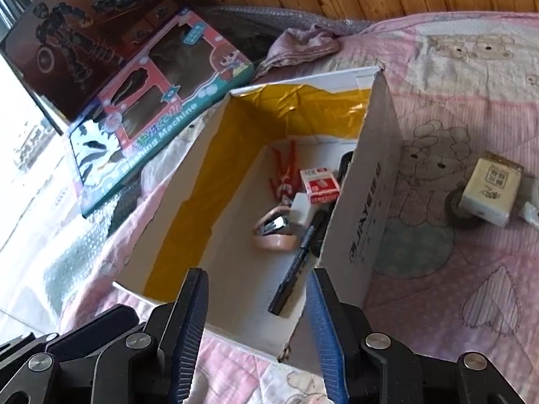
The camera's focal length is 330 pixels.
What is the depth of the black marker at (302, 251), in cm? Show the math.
Physical size ~ 13.6 cm
Endpoints: (272, 313), (324, 208)
Size in the image = sqrt((324 - 272)**2 + (313 - 208)**2) = 117 px
Depth = focal length * physical size / size in the image = 330 * 13.6 / 117 = 38.4 cm
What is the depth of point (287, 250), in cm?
38.6
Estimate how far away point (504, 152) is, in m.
0.312
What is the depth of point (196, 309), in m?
0.099
